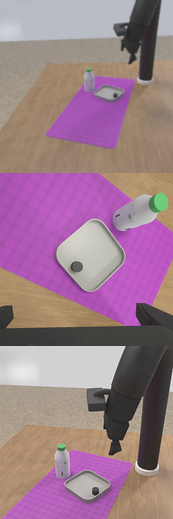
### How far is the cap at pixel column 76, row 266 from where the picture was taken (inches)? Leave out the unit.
13.2

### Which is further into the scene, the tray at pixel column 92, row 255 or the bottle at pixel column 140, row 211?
tray

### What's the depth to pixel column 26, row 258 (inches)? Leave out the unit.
12.8

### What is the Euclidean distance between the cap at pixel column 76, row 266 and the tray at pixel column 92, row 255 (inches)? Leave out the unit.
2.0

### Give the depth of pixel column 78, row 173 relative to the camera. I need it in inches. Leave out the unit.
14.2

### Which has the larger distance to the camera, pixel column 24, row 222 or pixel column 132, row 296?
pixel column 132, row 296

